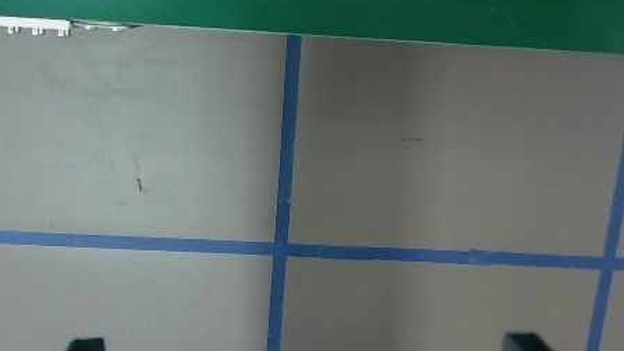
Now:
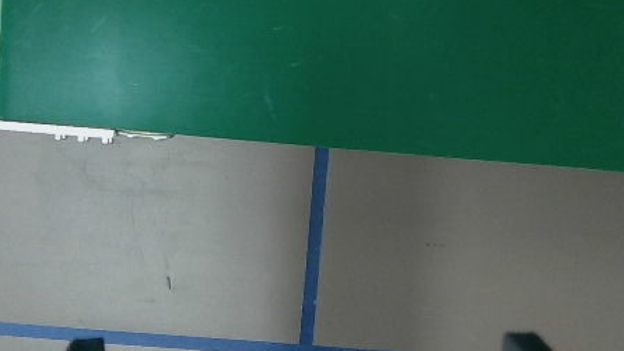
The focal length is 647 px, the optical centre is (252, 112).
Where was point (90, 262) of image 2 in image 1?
[57, 165]
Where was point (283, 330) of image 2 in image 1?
[257, 229]
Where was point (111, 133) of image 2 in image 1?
[67, 24]
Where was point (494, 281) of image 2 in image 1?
[472, 175]
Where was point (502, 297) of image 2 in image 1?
[480, 190]
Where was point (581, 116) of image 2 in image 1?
out of view
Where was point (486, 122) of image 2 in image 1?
[463, 2]
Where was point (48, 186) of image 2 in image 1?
[9, 88]
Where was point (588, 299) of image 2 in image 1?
[566, 191]
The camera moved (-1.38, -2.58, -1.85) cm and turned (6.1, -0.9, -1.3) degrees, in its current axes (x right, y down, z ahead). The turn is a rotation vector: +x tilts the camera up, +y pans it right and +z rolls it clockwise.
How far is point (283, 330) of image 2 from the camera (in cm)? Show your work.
Same point in image 1: (257, 229)
Lens distortion: small
With the camera's turn undone = (257, 229) rotated by (-6.1, 0.9, 1.3) degrees = (264, 302)
Shift in y = 302 - 330 = -28 px
Pixels from centre = 302 - 112 = 190 px
Depth = (focal length · move down - pixels from centre · move ahead) / shift = (647 · (-2.58) - 190 · (-1.85)) / (-28) = (-1669.26 - (-351.5)) / (-28) = -1317.76 / (-28) = 47.1 cm
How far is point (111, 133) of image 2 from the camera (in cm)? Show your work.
Same point in image 1: (67, 24)
Lens distortion: small
With the camera's turn undone = (67, 24) rotated by (-6.1, 0.9, 1.3) degrees = (81, 90)
Shift in y = 90 - 133 = -43 px
Pixels from centre = 90 - 112 = -22 px
Depth = (focal length · move down - pixels from centre · move ahead) / shift = (647 · (-2.58) - (-22) · (-1.85)) / (-43) = (-1669.26 - 40.7) / (-43) = -1709.96 / (-43) = 39.8 cm
